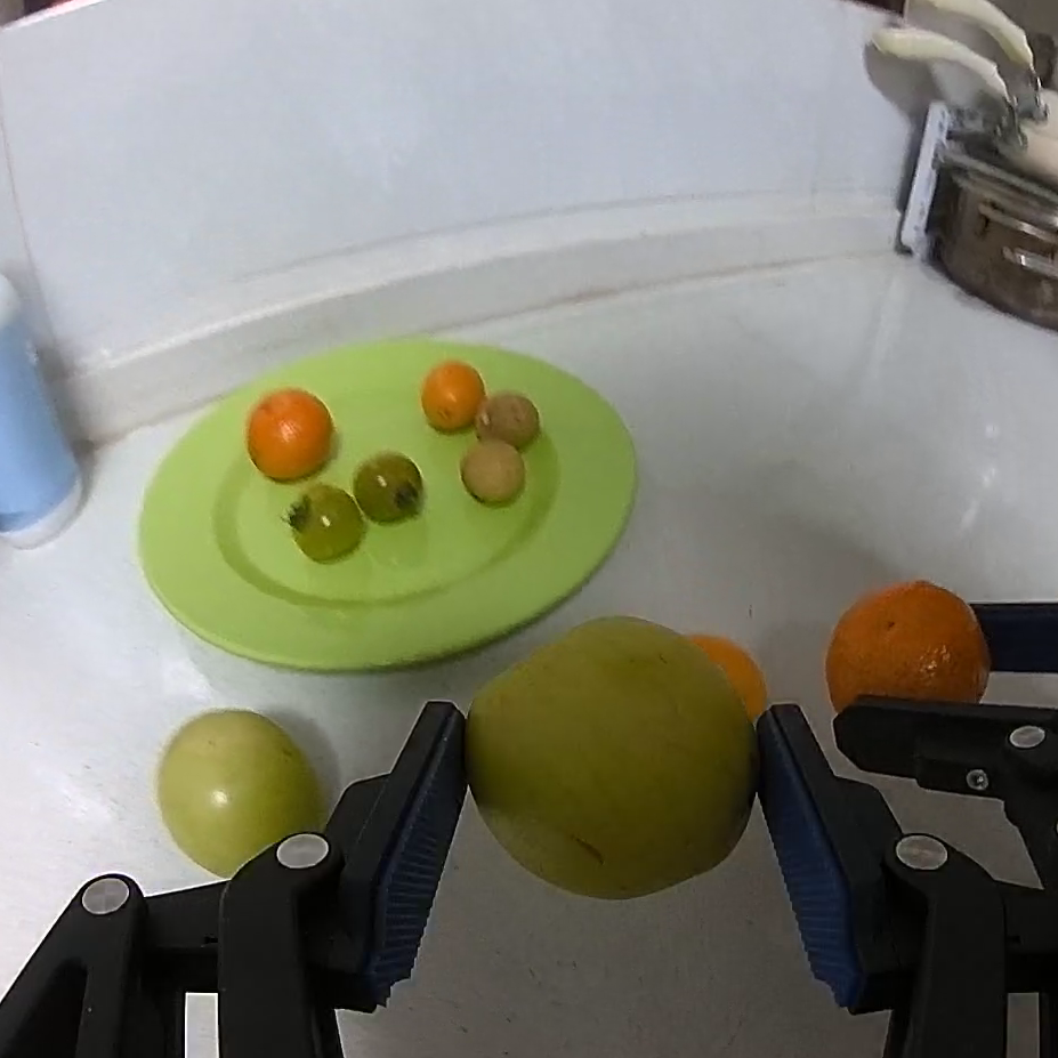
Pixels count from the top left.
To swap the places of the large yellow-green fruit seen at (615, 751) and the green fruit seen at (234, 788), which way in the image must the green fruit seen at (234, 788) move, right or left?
right
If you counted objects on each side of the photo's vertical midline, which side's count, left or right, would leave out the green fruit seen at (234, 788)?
right
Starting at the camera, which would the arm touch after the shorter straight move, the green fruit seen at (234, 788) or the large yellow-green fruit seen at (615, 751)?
the large yellow-green fruit
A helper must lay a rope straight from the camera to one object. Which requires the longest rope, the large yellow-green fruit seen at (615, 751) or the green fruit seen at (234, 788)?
the green fruit
